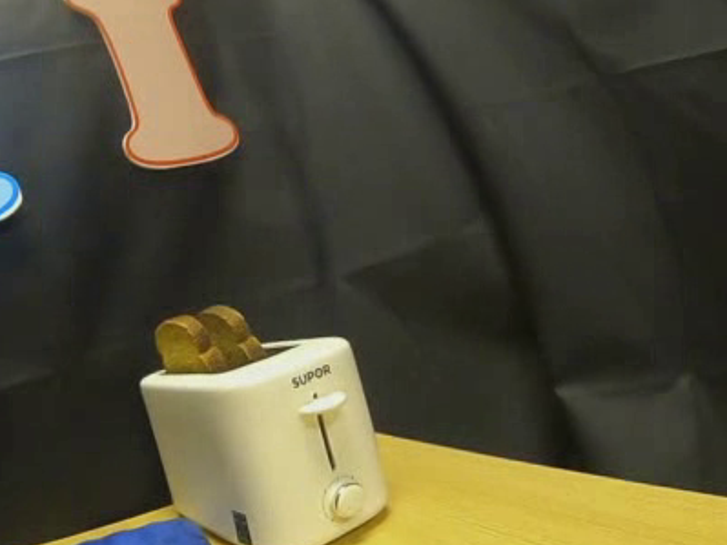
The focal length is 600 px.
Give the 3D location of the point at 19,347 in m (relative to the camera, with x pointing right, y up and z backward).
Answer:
(-0.317, -0.076, -0.471)

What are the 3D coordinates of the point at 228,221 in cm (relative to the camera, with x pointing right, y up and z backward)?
(-15.1, 6.6, -65.7)

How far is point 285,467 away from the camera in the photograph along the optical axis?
0.368m

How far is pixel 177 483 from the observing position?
0.475 m

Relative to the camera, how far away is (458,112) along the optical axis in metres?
0.685

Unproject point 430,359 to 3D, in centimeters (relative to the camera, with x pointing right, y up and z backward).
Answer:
(8.5, -11.3, -70.9)

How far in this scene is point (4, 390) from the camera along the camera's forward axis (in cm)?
45.3

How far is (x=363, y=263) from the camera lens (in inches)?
28.46

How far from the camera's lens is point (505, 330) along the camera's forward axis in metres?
0.690

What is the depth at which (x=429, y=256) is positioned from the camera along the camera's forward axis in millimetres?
706

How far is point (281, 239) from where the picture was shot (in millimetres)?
694

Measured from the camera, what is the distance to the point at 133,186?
1.944ft

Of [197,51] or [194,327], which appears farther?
[197,51]

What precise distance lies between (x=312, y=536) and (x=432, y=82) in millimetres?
578

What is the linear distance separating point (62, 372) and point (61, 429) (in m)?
0.063

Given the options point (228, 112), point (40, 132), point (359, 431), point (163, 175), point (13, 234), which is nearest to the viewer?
point (359, 431)

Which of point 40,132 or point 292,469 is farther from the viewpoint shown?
point 40,132

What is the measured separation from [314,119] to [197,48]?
181mm

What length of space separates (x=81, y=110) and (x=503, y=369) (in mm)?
582

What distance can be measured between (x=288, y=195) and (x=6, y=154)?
0.336 m

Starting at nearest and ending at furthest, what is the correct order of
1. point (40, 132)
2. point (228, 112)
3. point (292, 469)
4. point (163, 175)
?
point (292, 469) → point (40, 132) → point (163, 175) → point (228, 112)

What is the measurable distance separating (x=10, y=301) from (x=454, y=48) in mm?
609

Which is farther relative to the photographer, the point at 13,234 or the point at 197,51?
the point at 197,51
